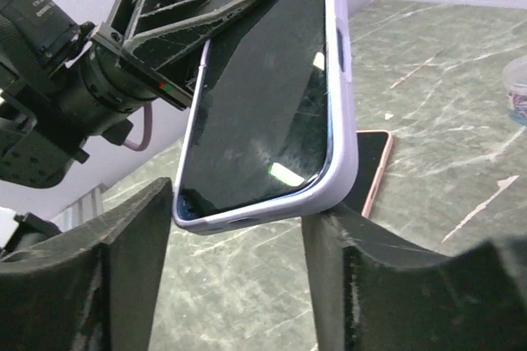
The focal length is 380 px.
Straight-line distance, gripper fingertips to the lilac phone case at (342,98)? No need to be exact.
59 mm
